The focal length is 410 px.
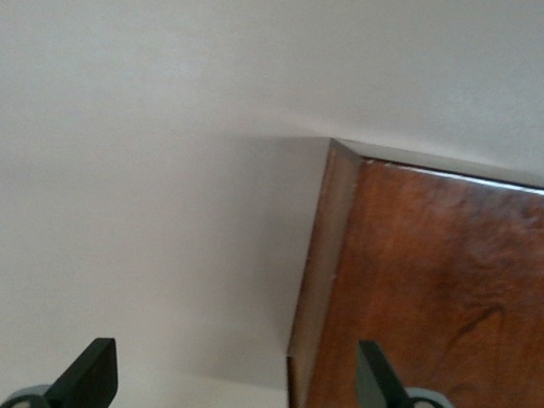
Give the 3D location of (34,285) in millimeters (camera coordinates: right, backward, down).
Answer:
(-370, -618, 127)

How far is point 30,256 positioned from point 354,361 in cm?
50.0

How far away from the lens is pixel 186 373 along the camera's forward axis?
0.648 meters

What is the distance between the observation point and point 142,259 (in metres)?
0.605

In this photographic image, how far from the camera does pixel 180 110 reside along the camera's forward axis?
1.817ft

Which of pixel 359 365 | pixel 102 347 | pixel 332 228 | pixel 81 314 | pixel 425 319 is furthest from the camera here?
pixel 81 314

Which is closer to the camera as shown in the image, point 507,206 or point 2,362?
point 507,206

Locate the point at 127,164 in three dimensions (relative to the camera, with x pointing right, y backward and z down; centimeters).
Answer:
(-20.5, -57.2, -5.7)

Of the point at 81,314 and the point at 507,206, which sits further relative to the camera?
the point at 81,314

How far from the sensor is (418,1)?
1.699ft

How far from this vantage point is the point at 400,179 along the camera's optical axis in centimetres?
35.6

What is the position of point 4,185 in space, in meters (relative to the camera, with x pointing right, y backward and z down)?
(-0.392, -0.582, -0.028)

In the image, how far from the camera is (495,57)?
0.531 metres

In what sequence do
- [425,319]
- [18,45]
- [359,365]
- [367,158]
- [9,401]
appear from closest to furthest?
1. [9,401]
2. [359,365]
3. [367,158]
4. [425,319]
5. [18,45]

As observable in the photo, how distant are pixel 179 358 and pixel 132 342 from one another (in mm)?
78

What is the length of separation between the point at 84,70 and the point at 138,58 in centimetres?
7.7

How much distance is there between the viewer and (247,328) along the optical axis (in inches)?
24.71

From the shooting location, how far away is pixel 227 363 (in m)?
0.642

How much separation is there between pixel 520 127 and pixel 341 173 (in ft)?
0.961

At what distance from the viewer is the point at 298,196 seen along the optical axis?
57.8cm

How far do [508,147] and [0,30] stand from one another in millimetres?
703

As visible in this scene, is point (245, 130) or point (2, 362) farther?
point (2, 362)

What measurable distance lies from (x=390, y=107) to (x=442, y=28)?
0.115 metres
